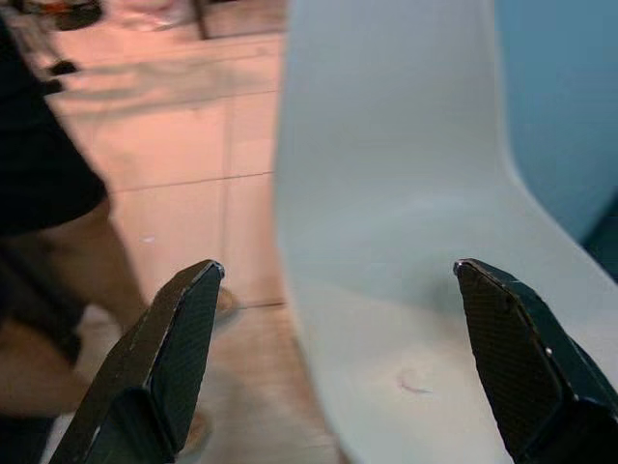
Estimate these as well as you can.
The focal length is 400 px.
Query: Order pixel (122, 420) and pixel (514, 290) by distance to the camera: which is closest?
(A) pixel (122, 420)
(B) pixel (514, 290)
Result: (A) pixel (122, 420)
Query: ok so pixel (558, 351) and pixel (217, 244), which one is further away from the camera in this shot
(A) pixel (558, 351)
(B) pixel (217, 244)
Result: (B) pixel (217, 244)
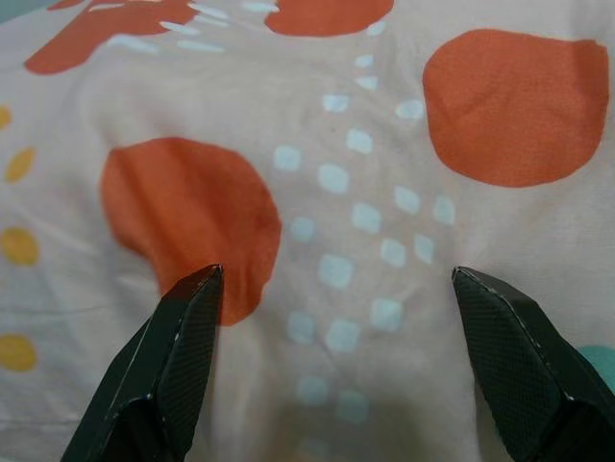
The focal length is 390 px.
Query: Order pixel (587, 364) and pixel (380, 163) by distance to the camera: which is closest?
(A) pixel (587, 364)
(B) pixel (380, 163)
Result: (A) pixel (587, 364)
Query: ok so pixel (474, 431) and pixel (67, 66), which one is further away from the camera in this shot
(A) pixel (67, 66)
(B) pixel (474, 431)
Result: (A) pixel (67, 66)
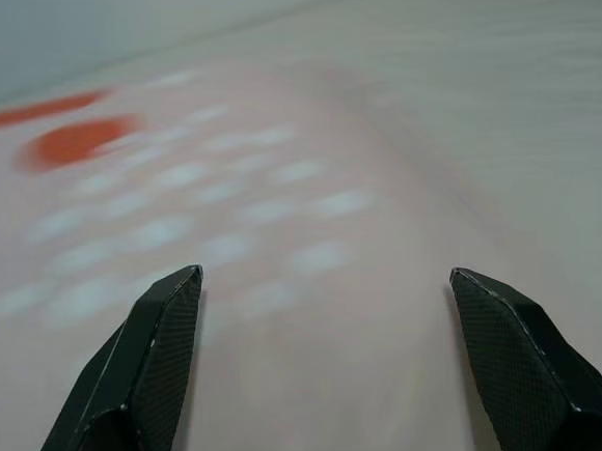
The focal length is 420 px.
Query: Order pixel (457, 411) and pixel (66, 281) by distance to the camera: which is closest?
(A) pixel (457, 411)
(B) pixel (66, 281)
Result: (A) pixel (457, 411)
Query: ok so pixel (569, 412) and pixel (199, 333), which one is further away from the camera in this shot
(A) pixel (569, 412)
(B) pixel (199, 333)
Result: (B) pixel (199, 333)
